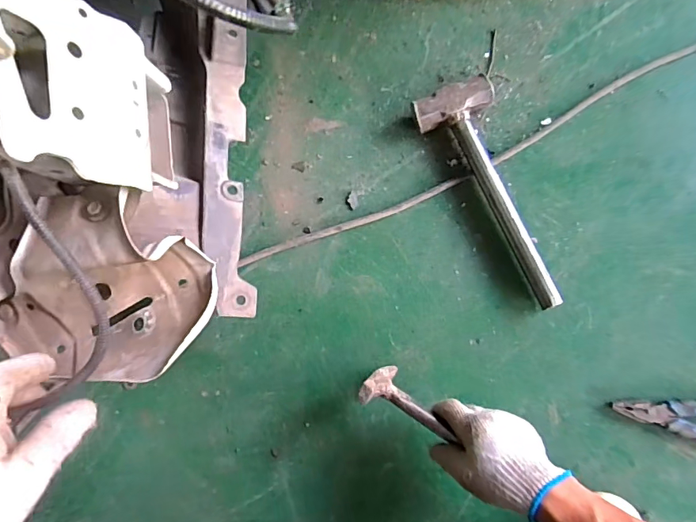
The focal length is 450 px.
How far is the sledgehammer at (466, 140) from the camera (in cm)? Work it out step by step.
Edge pixels: (469, 78), (545, 310)
Real size across the line of sight ≈ 32.0 cm
Size in pixels = √((545 - 469)² + (310 - 78)²) = 244 px
Distance from the camera = focal length × real size / size in pixels = 450 × 32.0 / 244 = 59.0 cm
